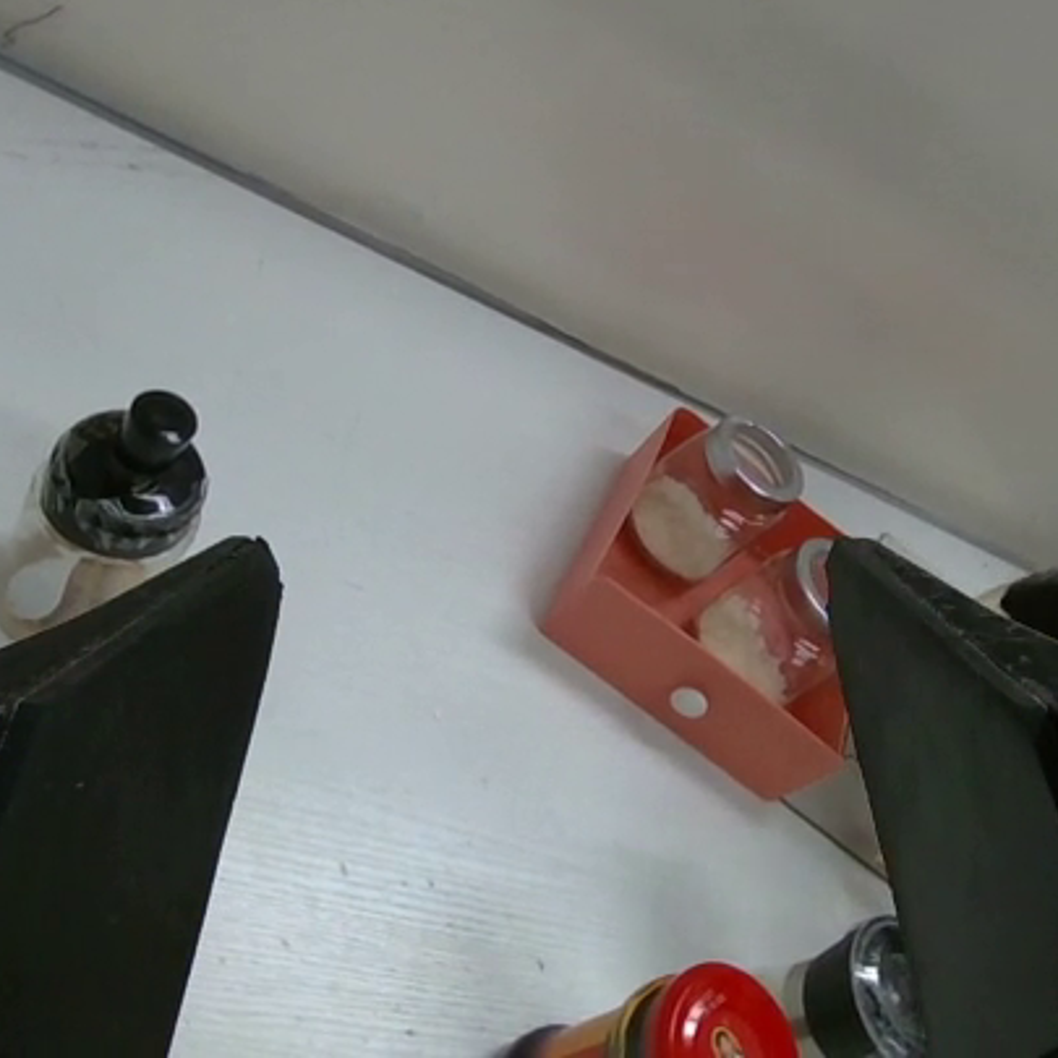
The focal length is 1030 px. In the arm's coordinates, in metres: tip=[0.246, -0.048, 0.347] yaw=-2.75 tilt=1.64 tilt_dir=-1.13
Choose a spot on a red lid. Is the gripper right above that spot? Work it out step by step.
Red lid: at (714, 1012)
Going straight down, the gripper lands at: (61, 1055)
Offset right in the image: about 0.191 m
Offset up in the image: about 0.012 m
Image right, in the arm's axes = (cos(yaw), sin(yaw)) = (cos(-2.75), sin(-2.75)) = (-0.924, -0.382)
Image up, in the arm's axes = (-sin(yaw), cos(yaw)) = (0.382, -0.924)
Move = offset right * image right + offset up * image up = 0.191 * (-0.924, -0.382) + 0.012 * (0.382, -0.924) = (-0.172, -0.084) m
Target = tip + move = (0.246, -0.048) + (-0.172, -0.084) = (0.074, -0.132) m
Distance to move = sqrt((-0.172)^2 + (-0.084)^2) = 0.191 m
Lined up (within 0.02 m)? 0.191 >= 0.02, so no
